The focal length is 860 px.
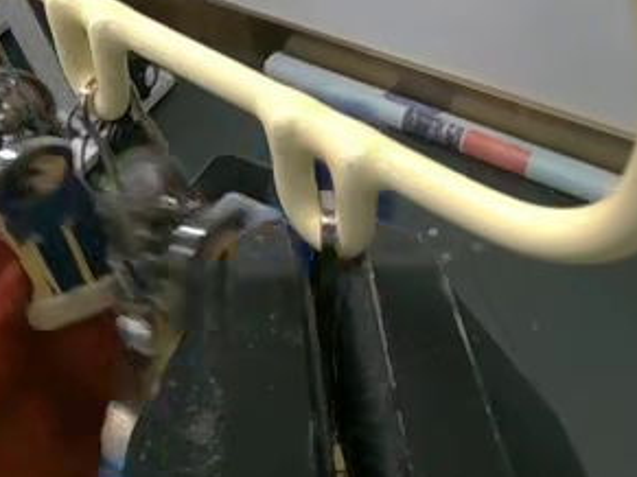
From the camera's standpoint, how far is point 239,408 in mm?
68

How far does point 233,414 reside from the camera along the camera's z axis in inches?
2.65

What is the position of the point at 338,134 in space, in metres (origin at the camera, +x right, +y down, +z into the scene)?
(0.002, -0.010, 0.085)

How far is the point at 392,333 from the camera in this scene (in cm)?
7.4

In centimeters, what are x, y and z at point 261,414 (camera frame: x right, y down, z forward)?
(-0.5, 1.3, 6.7)

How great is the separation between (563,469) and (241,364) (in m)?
0.026

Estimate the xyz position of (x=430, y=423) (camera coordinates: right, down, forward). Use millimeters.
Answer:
(8, 14, 67)

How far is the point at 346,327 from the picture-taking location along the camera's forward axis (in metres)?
0.078

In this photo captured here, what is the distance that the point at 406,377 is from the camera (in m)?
0.071

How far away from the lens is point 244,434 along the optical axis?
66 millimetres

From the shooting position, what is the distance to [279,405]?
0.068 metres

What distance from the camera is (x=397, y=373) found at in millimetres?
71

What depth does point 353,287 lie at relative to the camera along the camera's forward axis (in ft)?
0.264
